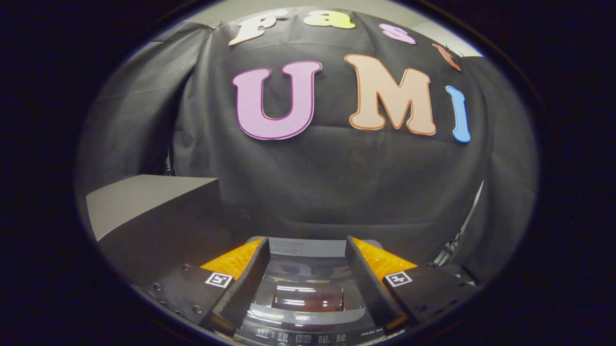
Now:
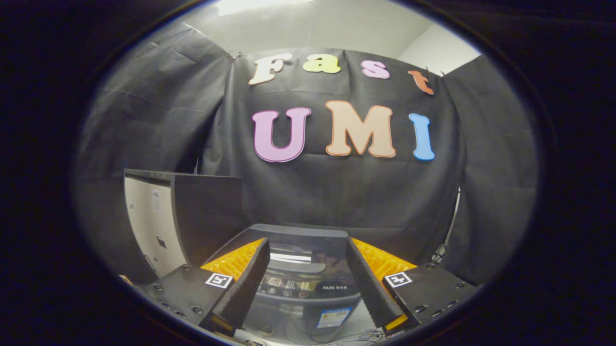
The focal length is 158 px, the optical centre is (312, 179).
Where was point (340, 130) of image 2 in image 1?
[369, 94]
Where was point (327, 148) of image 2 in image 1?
[351, 118]
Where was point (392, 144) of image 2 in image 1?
[432, 119]
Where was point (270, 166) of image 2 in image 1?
[263, 147]
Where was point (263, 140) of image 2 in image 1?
[251, 109]
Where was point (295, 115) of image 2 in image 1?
[297, 72]
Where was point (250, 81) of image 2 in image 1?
[231, 42]
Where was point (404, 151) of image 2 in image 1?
[441, 130]
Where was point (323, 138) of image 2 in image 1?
[343, 104]
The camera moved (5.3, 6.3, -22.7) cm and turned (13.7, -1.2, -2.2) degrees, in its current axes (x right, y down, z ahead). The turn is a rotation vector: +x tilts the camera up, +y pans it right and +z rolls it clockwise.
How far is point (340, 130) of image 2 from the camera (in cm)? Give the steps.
Match in image 1: (369, 94)
Lens distortion: too large to triangulate
Depth ≈ 64.1 cm
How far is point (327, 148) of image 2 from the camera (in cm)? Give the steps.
Match in image 1: (351, 118)
Lens distortion: too large to triangulate
Depth ≈ 65.7 cm
